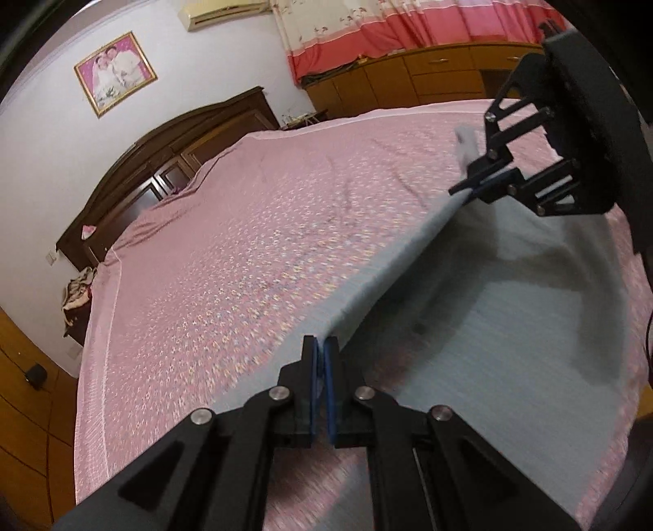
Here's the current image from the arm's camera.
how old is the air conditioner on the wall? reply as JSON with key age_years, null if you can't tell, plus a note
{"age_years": null, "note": "age can't be determined from the photo"}
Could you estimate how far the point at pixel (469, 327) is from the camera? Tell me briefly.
About 0.164 m.
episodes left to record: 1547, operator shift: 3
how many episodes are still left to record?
1547 episodes
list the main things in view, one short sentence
A bed with a pink cover and wooden headboard, grey fabric, black grippers, a framed picture, an air conditioner, curtains and wooden cabinets.
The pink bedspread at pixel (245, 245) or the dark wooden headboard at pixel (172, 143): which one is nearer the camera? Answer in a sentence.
It looks like the pink bedspread is nearer.
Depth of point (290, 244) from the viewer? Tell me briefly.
Estimated at 0.349 m.
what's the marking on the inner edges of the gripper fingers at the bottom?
blue strips
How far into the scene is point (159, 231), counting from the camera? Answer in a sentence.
The depth is 0.968 m.
